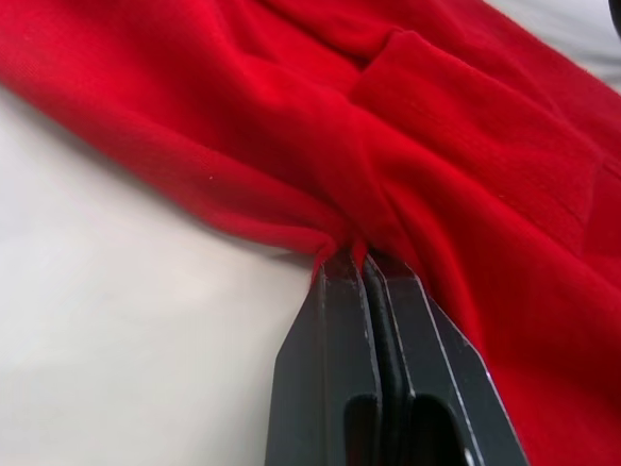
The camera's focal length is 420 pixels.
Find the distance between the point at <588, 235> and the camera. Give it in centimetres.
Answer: 9.4
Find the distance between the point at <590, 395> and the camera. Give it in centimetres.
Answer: 8.0
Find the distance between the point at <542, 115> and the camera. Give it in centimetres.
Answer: 10.0
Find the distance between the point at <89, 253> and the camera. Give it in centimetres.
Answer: 8.7
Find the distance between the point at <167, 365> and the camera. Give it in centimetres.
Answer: 8.2
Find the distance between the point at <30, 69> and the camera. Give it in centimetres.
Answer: 9.3
